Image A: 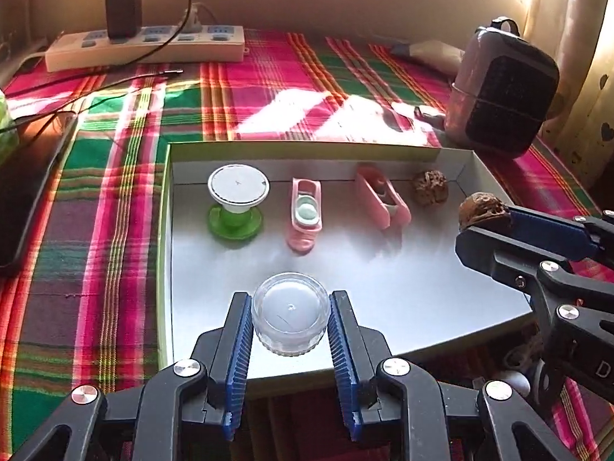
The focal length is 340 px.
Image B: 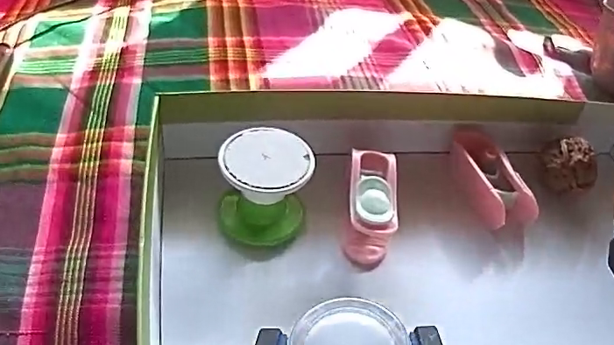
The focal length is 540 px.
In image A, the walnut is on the right.
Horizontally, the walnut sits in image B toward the right.
